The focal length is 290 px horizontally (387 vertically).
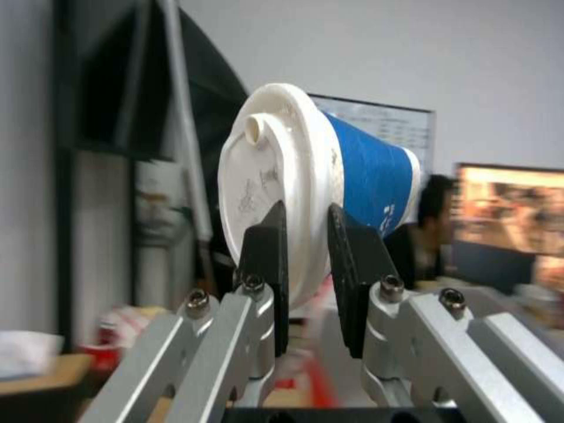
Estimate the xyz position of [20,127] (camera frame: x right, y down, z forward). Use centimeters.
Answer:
(-59.5, -14.4, 63.9)

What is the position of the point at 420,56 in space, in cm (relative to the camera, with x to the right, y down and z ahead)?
(123.1, -104.9, 253.6)

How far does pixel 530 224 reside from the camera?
3.374ft

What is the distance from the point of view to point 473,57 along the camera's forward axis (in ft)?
8.351

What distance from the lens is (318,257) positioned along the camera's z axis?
13.0 centimetres

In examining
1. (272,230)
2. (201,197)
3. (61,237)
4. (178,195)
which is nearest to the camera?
(272,230)

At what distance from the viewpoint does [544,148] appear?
259.7 centimetres

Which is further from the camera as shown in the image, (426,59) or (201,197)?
(426,59)

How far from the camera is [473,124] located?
257.4 cm

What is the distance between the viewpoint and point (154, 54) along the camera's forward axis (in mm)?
999

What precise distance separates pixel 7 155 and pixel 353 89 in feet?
7.855

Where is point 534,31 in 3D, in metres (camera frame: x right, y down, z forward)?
(2.270, -1.223, 2.547)

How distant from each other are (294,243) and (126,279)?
4.159 ft

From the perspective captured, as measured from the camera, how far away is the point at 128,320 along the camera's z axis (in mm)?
1087

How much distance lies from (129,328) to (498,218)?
1.427 meters

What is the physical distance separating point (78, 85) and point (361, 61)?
7.662ft

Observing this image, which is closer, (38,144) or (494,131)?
(38,144)

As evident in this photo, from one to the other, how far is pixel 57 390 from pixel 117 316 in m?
0.646

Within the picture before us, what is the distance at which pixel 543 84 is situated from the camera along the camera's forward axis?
8.426 ft

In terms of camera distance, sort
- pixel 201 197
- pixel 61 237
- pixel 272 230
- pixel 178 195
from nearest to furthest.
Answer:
pixel 272 230, pixel 61 237, pixel 201 197, pixel 178 195

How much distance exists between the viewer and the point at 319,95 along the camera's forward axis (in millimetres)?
2514

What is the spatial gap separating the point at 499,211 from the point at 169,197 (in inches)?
87.46

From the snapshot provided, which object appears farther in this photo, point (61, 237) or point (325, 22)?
point (325, 22)
